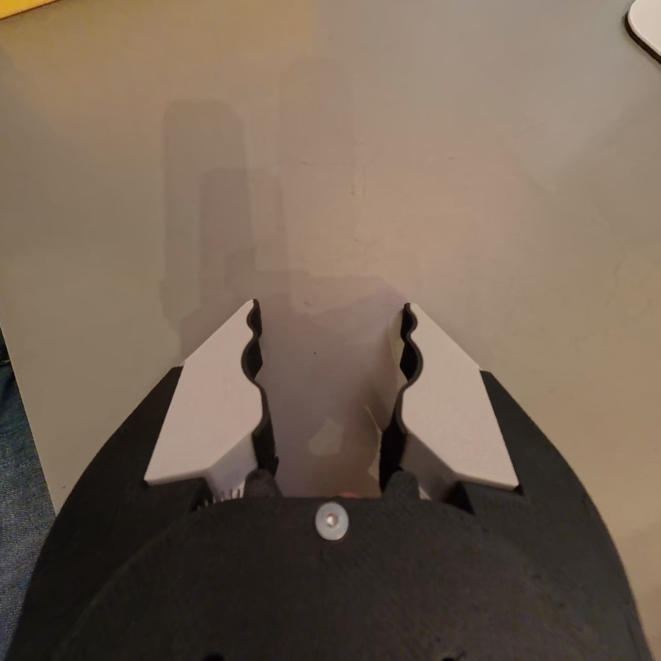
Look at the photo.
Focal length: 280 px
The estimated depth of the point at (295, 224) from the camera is 16.5cm.
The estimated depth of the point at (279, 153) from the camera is 17.7cm.
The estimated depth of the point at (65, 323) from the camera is 14.9cm.
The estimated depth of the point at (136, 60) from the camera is 19.4cm.
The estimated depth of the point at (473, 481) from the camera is 6.0cm.
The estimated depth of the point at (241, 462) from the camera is 6.8cm.
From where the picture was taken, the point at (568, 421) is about 13.9cm away.
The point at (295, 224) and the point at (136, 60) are 17.3cm apart.
